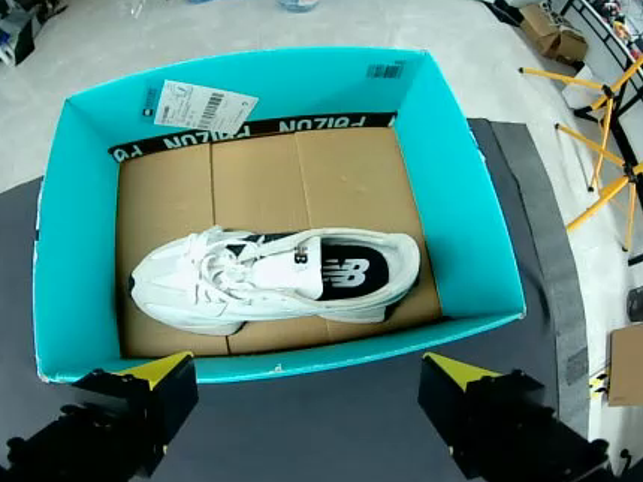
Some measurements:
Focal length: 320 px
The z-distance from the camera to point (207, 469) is 28 cm.
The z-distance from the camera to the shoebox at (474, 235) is 27 cm.
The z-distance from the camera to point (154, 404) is 7 cm.
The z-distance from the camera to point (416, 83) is 32 cm.
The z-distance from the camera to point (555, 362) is 36 cm.
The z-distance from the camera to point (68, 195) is 24 cm.
